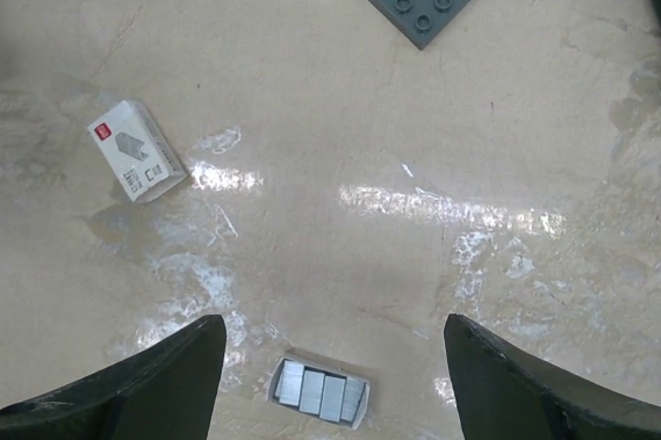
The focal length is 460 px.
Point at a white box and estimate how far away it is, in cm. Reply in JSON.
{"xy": [146, 167], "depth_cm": 26.9}
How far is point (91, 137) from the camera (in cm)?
28.9
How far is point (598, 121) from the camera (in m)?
0.264
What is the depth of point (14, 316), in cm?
29.9
